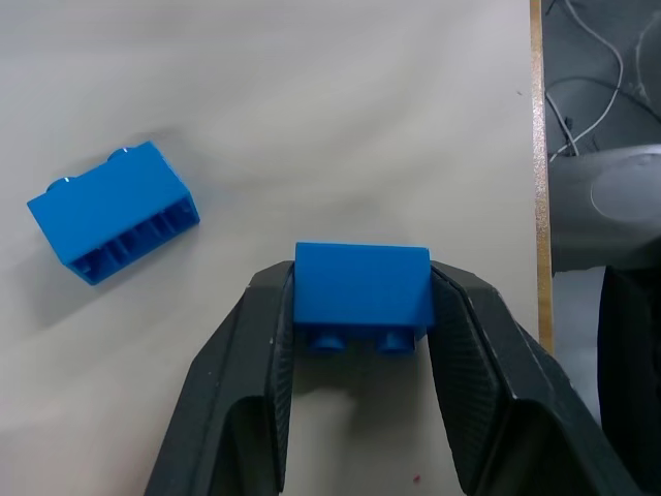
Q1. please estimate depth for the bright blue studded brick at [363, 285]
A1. The bright blue studded brick at [363, 285] sits about 95 millimeters away.

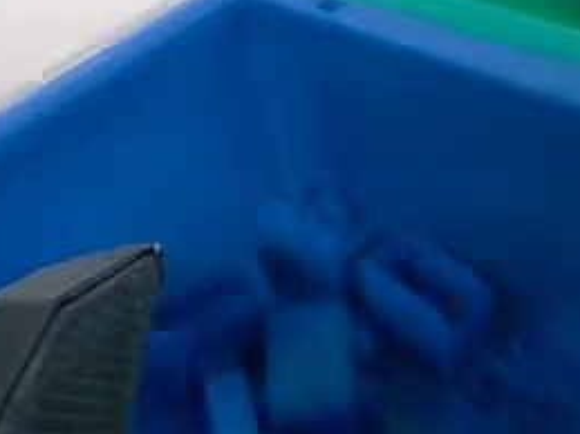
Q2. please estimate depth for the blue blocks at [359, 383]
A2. The blue blocks at [359, 383] sits about 200 millimeters away.

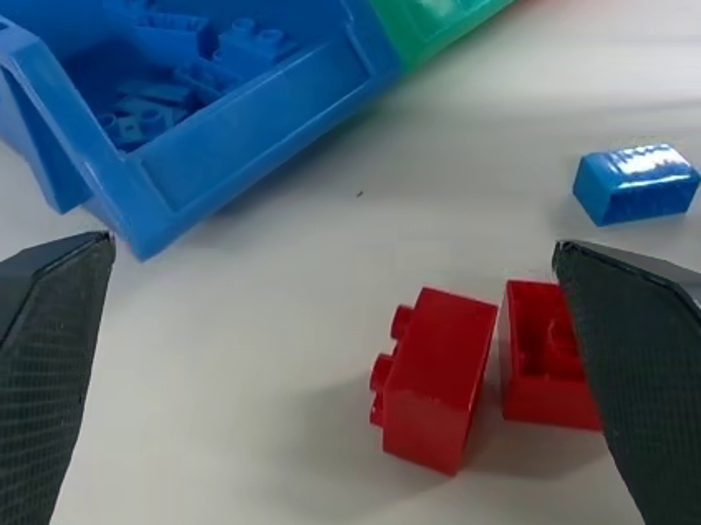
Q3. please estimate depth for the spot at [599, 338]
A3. The spot at [599, 338] sits about 96 millimeters away.

